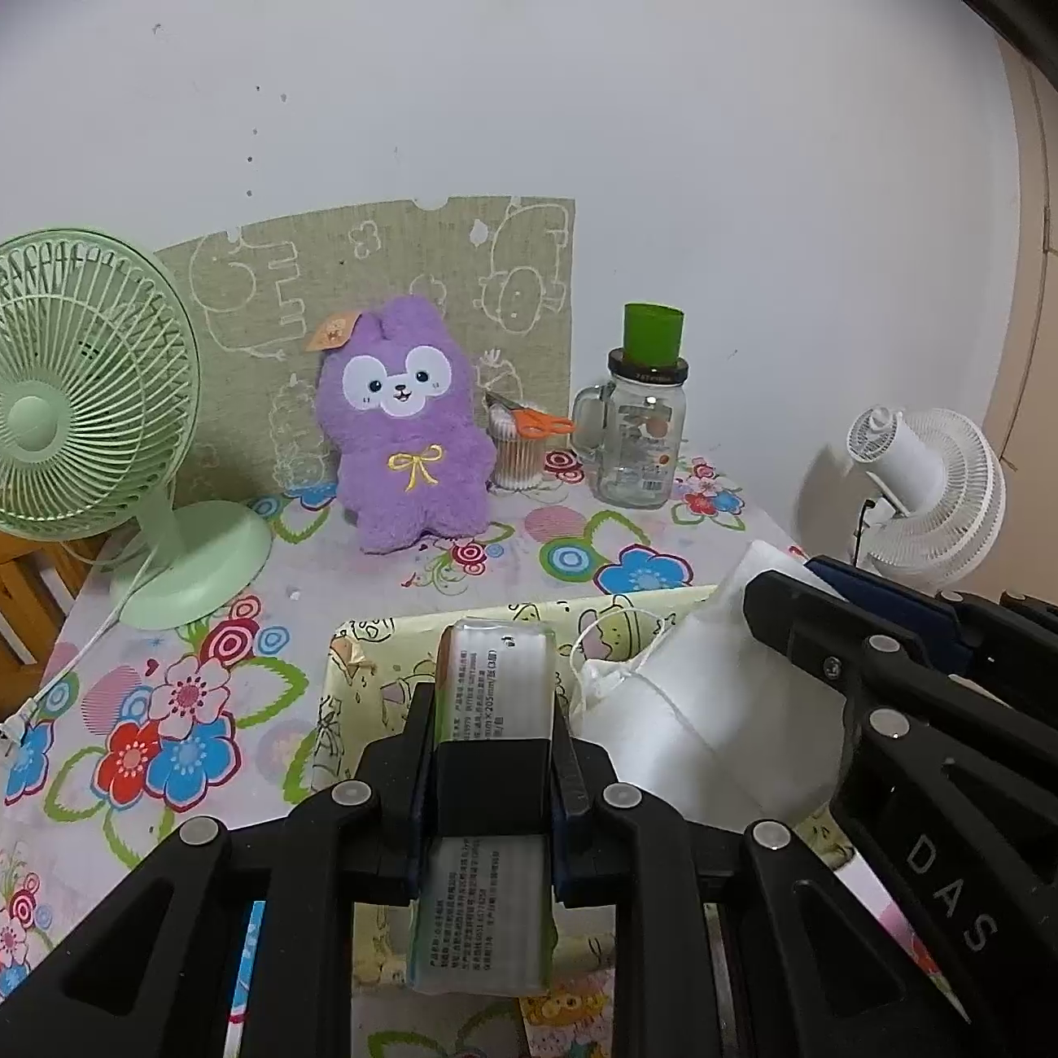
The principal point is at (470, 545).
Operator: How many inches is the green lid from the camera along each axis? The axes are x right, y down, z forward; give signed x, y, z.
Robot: (5.5, -7.7, 14.0)
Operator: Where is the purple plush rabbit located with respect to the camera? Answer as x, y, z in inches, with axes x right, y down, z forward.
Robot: (-2.6, -5.3, 14.8)
